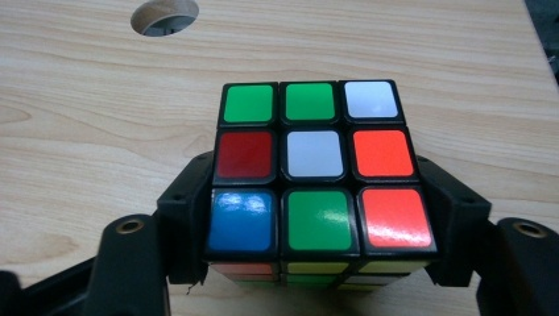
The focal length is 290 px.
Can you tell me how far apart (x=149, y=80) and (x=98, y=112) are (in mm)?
34

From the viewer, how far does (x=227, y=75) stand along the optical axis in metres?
0.17

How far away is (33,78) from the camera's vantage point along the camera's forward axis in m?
0.18

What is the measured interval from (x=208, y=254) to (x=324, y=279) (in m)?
0.04

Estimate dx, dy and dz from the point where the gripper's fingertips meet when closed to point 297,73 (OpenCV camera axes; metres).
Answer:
(0.002, -0.057, 0.060)

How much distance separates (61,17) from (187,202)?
0.788ft

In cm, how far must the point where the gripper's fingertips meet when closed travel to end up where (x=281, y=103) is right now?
3.9

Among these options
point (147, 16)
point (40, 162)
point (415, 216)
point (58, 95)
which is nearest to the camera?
point (415, 216)

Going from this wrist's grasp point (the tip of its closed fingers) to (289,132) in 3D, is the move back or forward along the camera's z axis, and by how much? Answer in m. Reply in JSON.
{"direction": "back", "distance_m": 0.036}

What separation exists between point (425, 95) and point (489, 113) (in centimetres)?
3.3

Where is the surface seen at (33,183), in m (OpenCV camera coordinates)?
(-0.122, 0.013, 0.142)

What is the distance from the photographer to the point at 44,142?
15.5 cm

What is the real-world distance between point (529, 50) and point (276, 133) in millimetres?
190

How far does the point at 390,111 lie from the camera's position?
78 millimetres

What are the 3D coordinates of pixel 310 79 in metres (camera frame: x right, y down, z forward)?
(0.019, -0.046, 0.169)

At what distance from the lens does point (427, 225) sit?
0.06m

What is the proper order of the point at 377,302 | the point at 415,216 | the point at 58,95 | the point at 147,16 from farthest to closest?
1. the point at 147,16
2. the point at 58,95
3. the point at 377,302
4. the point at 415,216

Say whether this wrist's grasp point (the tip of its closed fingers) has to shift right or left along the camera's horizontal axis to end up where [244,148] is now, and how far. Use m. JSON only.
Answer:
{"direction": "left", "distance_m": 0.018}

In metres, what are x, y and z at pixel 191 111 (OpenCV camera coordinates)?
(-0.049, -0.026, 0.161)

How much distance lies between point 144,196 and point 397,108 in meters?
0.12

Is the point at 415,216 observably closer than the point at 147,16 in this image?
Yes

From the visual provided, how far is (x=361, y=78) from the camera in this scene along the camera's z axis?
0.17 metres

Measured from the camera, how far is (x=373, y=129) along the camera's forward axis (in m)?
0.08

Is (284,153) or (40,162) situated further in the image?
(40,162)

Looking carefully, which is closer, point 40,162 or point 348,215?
point 348,215

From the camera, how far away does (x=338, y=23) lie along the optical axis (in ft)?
0.64

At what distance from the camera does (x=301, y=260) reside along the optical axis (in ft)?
0.20
